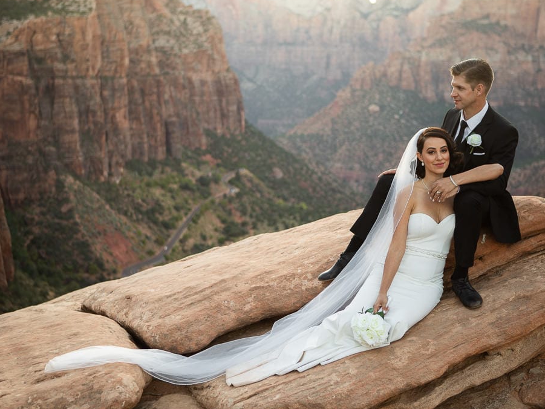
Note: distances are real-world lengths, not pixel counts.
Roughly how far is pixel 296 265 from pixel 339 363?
7.89 feet

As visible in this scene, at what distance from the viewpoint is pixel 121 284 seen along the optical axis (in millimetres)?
10412

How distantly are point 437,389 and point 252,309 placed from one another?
288cm

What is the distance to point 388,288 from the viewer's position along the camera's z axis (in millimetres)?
7640

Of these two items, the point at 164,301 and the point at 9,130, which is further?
the point at 9,130

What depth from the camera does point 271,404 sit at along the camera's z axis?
282 inches

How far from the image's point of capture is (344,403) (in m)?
7.16

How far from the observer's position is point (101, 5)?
5945 cm

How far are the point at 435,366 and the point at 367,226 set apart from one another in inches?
89.3

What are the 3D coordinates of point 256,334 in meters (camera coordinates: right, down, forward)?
(-0.25, 2.00, 8.92)

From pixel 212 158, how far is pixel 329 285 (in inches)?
2610

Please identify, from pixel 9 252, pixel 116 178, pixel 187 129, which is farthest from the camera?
pixel 187 129

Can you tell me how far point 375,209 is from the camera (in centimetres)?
869

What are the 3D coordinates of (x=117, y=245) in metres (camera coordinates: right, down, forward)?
(-12.56, 3.36, 46.88)

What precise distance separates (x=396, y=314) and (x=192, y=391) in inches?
119

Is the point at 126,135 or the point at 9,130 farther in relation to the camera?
the point at 126,135

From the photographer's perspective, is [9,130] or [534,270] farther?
[9,130]

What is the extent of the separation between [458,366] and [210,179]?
5871 cm

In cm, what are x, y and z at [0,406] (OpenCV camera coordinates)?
(-336, 250, 715)

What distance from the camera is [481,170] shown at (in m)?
7.95

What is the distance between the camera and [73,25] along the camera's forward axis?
52723 mm

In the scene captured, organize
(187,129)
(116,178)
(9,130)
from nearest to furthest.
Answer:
1. (9,130)
2. (116,178)
3. (187,129)

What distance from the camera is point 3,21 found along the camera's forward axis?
155 feet
